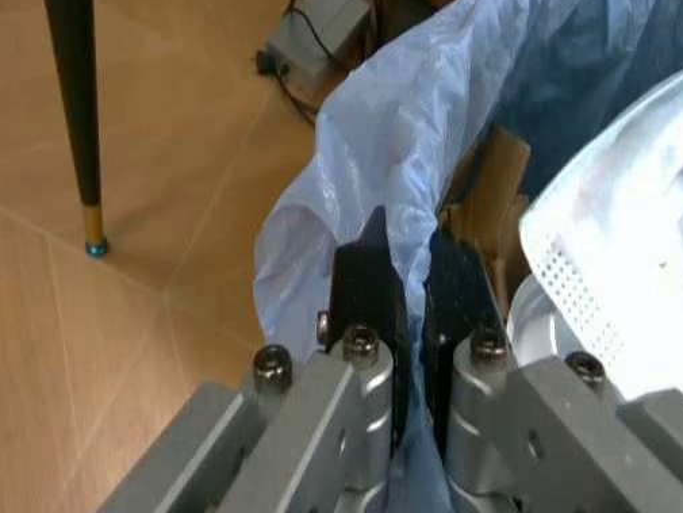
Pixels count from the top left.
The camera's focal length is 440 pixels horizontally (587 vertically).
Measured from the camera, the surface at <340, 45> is 93.6 cm away.
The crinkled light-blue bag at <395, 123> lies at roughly 12.3 cm from the camera.
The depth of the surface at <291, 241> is 15.8 cm.
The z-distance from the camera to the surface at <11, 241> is 68.6 cm.
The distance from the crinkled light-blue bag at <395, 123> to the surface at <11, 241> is 76.1 cm.
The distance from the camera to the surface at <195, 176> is 79.3 cm.
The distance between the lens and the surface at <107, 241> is 71.5 cm.
